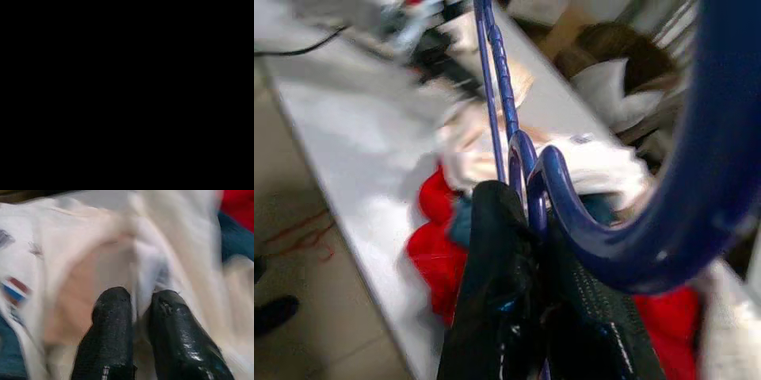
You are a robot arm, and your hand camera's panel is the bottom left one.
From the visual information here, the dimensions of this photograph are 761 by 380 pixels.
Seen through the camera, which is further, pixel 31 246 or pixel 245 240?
pixel 31 246

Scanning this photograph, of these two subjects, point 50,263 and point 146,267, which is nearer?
point 146,267

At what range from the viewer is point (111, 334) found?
0.218 ft

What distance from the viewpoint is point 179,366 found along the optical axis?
0.201 ft

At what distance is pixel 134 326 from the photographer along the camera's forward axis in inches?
3.38

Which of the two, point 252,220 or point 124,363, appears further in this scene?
point 252,220

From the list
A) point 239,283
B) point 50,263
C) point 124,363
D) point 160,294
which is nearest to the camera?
point 124,363

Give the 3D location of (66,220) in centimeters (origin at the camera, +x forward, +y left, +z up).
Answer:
(39.5, 10.2, 11.0)

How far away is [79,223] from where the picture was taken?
38.5cm

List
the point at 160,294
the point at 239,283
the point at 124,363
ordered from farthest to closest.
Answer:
the point at 239,283, the point at 160,294, the point at 124,363

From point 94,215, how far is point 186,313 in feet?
1.241

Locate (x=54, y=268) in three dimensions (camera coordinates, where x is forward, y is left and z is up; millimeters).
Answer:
(263, 81, 18)

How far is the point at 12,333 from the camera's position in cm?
21.3

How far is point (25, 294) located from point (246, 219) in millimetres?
268

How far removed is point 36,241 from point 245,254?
0.262 m

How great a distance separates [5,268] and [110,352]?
0.919ft

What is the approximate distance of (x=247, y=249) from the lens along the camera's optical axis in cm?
22.7

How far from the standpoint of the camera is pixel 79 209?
0.448 metres

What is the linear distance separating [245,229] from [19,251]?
0.276 m

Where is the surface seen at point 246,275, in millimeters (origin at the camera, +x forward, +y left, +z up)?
(198, -99, 8)

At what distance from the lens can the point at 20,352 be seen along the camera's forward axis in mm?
192

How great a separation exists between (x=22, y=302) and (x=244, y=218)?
0.885ft

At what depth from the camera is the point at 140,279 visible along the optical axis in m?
0.088
